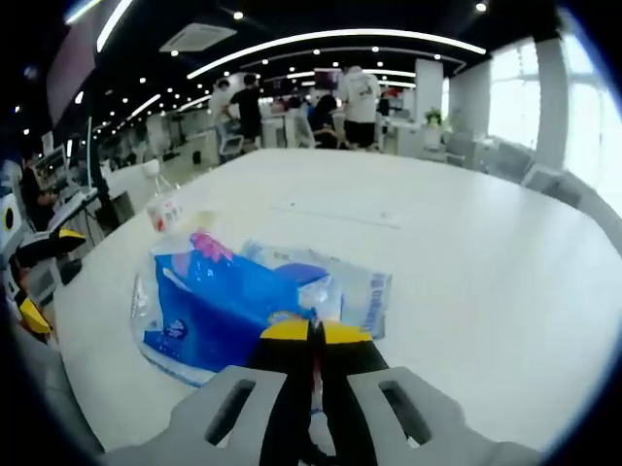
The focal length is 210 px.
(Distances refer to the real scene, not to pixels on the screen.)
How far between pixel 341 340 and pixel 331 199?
40.6 centimetres

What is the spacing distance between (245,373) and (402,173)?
69.0 cm

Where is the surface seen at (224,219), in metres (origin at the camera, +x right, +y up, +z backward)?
(-0.197, 0.020, -0.414)

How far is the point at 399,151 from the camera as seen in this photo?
2.570m

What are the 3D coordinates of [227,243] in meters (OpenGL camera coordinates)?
(-0.154, -0.025, -0.341)

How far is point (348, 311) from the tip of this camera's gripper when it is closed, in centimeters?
9.7

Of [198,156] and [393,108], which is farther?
[393,108]

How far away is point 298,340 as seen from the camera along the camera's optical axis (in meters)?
0.080

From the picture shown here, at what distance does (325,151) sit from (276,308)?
89.1 centimetres

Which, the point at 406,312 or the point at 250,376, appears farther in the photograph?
the point at 406,312

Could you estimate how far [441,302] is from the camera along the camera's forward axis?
0.214m

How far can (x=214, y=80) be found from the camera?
385.9 cm

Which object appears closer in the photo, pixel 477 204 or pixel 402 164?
pixel 477 204

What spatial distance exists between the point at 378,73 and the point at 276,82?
3.287 m

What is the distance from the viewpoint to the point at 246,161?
2.785 feet

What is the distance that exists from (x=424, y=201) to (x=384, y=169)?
0.816 ft

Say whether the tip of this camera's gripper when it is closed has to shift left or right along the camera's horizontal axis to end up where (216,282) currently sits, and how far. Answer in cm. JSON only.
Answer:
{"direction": "left", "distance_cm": 6.9}

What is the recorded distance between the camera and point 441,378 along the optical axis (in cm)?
13.4

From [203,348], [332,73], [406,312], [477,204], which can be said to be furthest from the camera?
[332,73]

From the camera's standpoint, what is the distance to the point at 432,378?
0.451 feet

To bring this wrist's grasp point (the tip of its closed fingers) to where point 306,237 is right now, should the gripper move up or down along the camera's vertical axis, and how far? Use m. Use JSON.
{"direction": "up", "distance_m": 0.041}

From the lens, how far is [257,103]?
260.8 cm

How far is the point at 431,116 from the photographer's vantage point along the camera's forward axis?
2.416m

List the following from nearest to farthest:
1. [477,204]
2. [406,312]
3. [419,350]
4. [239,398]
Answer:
[239,398] → [419,350] → [406,312] → [477,204]

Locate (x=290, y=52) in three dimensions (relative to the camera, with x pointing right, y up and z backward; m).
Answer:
(-0.625, 4.359, -3.683)

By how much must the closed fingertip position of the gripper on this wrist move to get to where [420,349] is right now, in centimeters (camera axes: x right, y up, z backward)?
(9.8, -7.0, -4.1)

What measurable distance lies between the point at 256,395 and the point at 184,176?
427.3 centimetres
